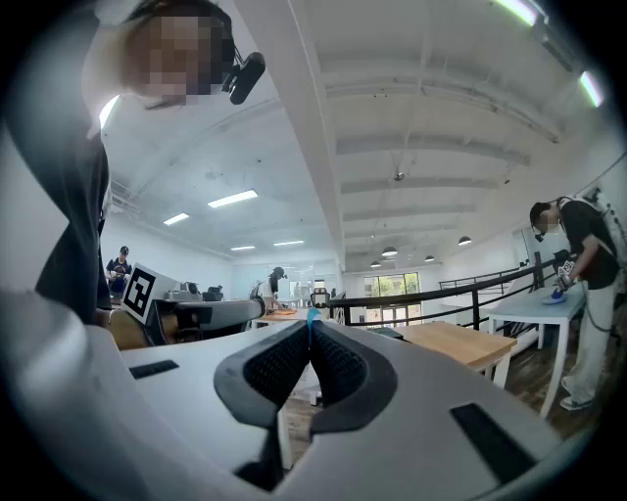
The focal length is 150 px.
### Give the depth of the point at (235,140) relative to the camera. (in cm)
235.6 cm.

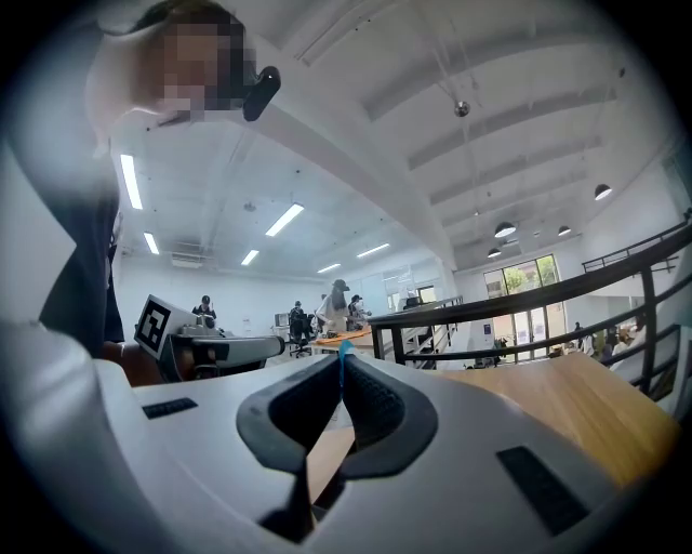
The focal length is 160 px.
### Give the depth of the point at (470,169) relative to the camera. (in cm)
298.0 cm.

